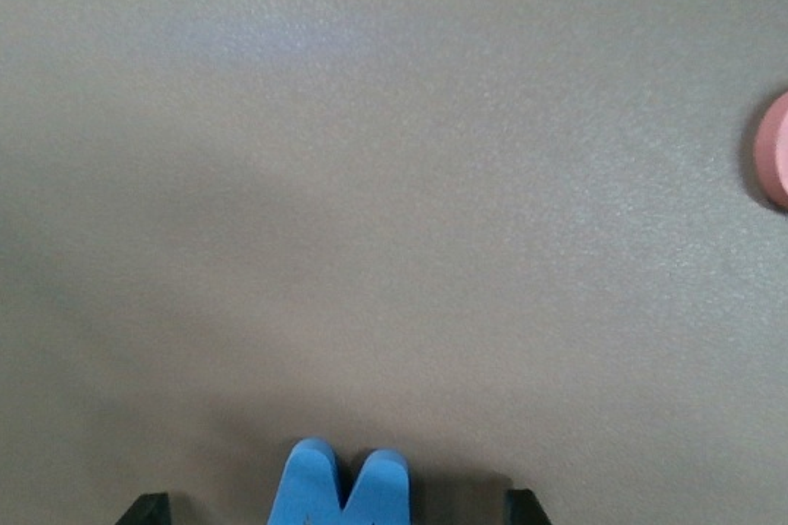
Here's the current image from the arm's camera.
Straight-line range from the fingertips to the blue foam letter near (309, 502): 22 mm.
